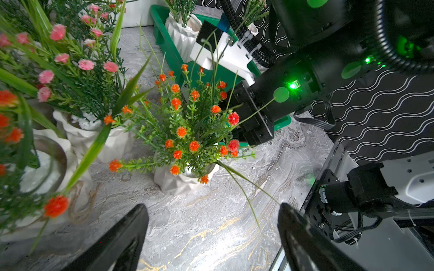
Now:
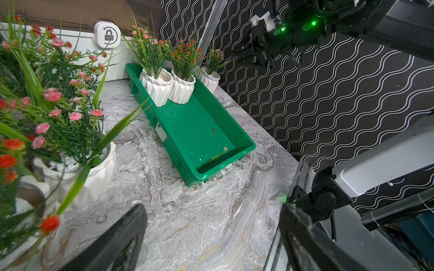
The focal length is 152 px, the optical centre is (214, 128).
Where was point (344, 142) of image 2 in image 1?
[403, 129]
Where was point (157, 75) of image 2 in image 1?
[185, 22]
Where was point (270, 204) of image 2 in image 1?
[296, 185]
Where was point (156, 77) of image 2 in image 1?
[184, 25]
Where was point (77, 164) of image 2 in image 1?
[99, 121]
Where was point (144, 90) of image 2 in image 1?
[170, 40]
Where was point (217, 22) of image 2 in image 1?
out of view
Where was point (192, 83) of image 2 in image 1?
hidden
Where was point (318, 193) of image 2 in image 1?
[358, 185]
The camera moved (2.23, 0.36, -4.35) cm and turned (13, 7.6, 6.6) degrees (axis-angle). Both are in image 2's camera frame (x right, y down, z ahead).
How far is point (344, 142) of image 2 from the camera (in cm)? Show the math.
Match in image 1: (403, 129)
Lens distortion: small
Without the rotation = (403, 129) rotated by (-13, -7.6, -6.6) degrees = (361, 143)
Disparity in x = 361 - 344 = 17 px
Pixels from centre = 361 - 214 = 147 px
Depth = (focal length * move right - pixels from centre * move ahead) / disparity = (152 * 2.23 - 147 * (-4.35)) / 17 = (338.96 - (-639.45)) / 17 = 978.41 / 17 = 57.6 cm
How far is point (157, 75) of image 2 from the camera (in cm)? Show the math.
Match in image 1: (185, 22)
Lens distortion: small, but non-square pixels can throw off triangulation
Depth ≈ 43.7 cm
